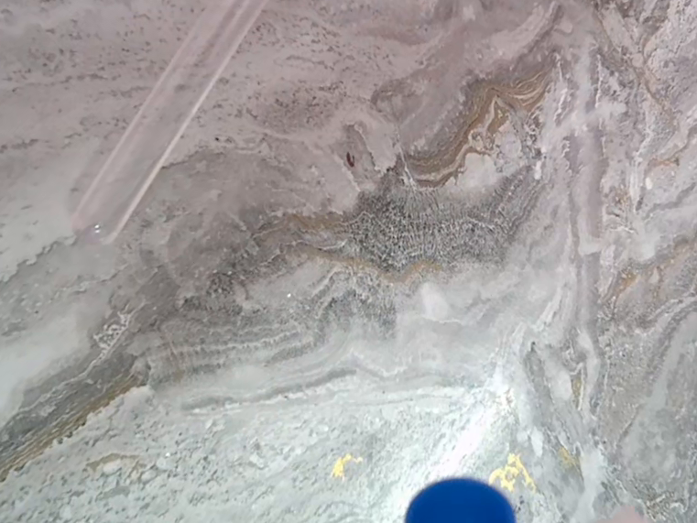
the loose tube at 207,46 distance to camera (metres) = 0.22
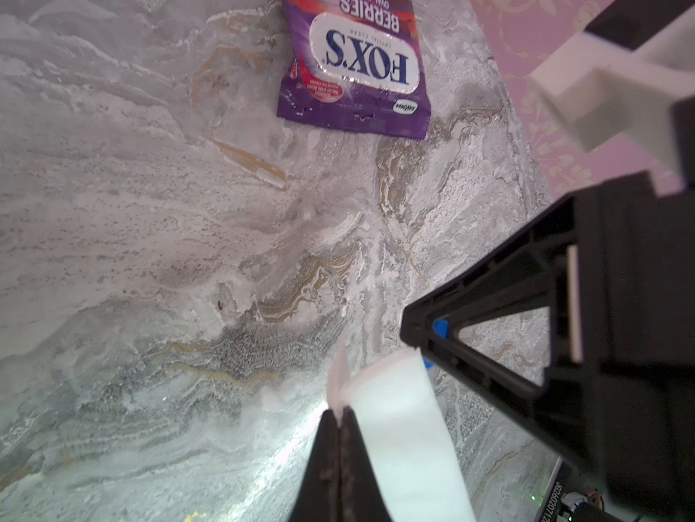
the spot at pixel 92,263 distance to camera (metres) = 0.14
